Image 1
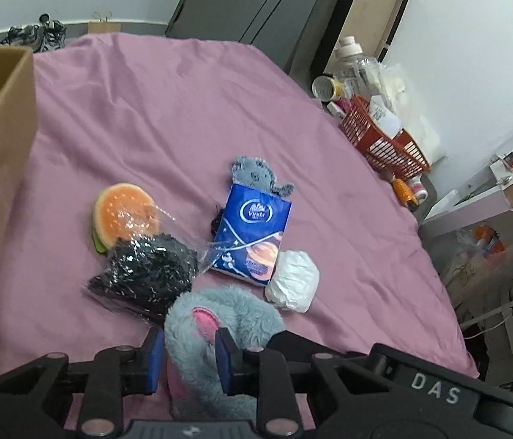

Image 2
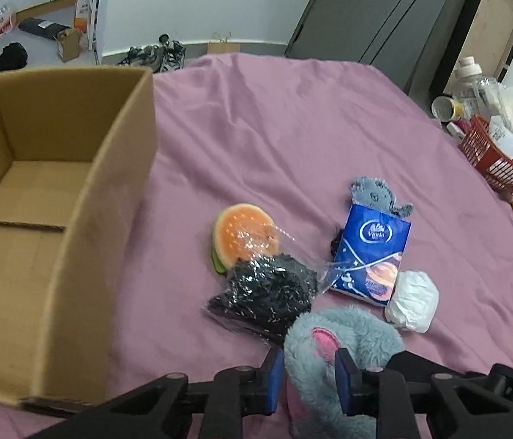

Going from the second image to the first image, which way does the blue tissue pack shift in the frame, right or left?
left
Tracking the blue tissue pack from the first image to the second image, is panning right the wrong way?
no
